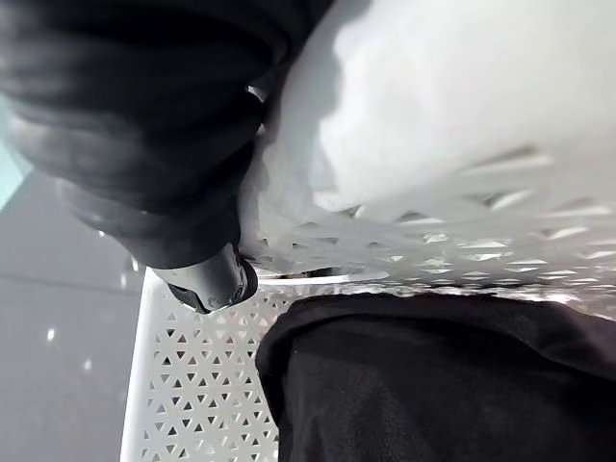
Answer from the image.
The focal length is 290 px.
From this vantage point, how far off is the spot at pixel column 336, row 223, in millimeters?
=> 73 millimeters
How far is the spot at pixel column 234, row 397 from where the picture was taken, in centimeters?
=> 21.4 centimeters
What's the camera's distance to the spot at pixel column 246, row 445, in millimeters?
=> 216 millimeters
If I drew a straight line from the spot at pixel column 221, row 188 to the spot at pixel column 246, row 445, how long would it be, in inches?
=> 8.9 inches
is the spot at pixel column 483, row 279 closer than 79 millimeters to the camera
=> No
